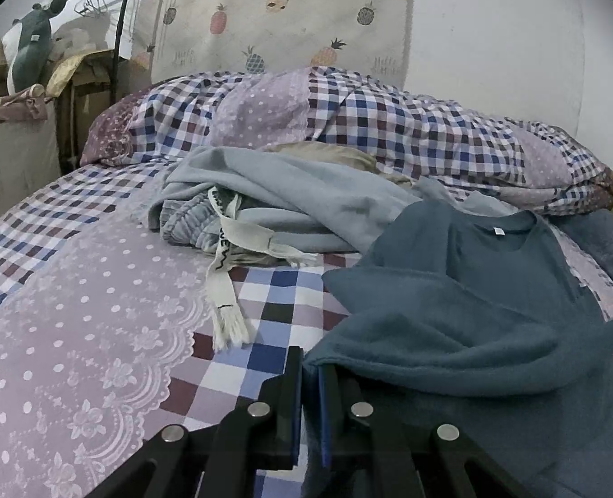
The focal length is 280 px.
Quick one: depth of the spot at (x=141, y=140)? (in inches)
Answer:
22 inches.
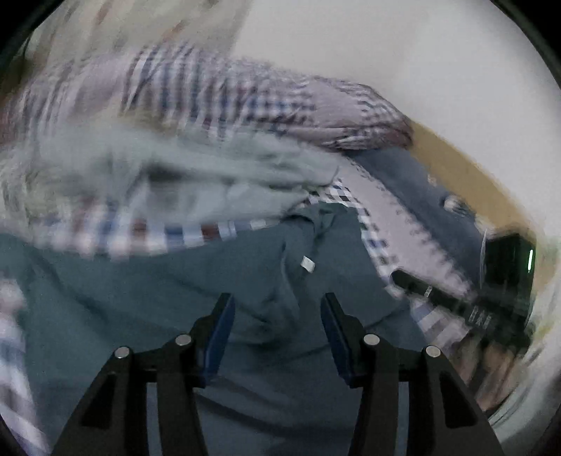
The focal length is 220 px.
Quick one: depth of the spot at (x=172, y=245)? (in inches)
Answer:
10 inches.
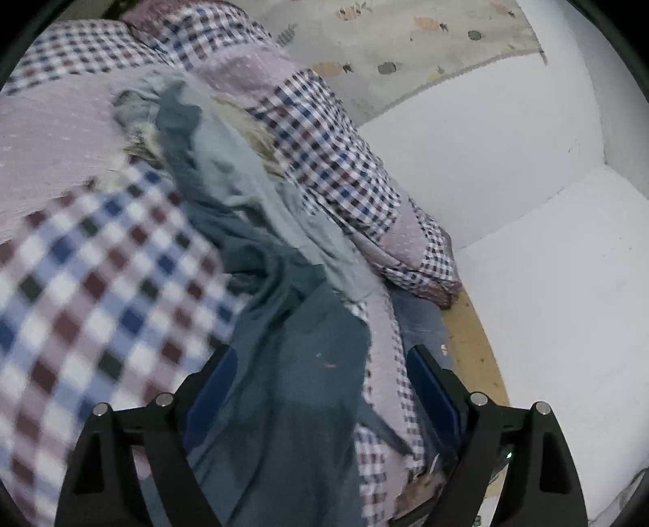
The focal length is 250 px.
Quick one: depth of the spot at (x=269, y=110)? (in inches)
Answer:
23 inches.
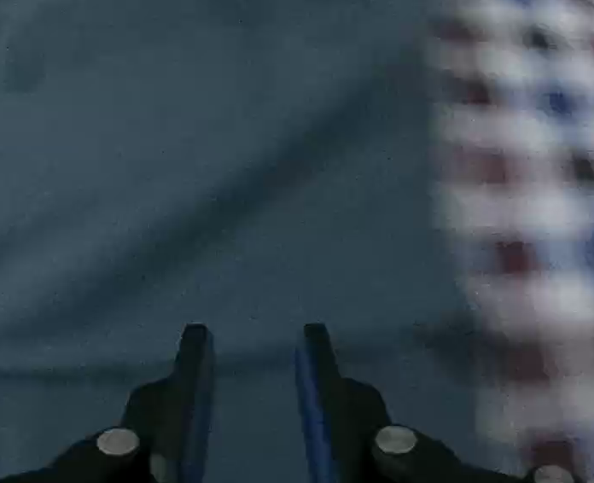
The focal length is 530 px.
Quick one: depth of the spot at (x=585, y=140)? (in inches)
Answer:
10 inches.
